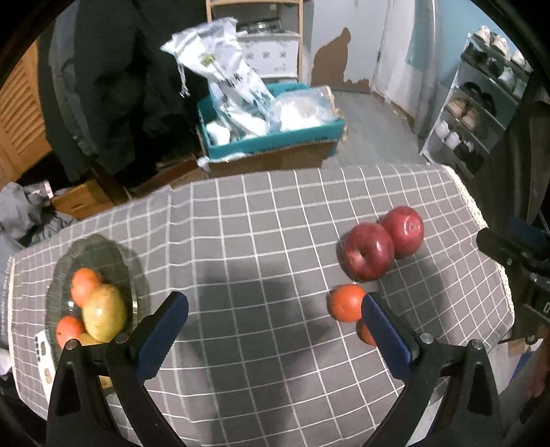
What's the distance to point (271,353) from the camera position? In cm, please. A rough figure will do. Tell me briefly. The photo places point (271,353) at a depth of 21 centimetres.
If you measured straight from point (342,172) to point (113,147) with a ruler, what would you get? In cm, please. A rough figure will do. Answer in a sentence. Point (113,147) lies at a distance from point (342,172) of about 52 centimetres.
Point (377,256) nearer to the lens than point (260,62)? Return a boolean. true
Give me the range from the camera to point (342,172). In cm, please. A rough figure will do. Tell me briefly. In camera coordinates, point (342,172) has a depth of 33 centimetres.
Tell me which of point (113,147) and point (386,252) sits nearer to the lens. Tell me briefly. Depth-wise, of point (113,147) and point (386,252), the nearer is point (386,252).
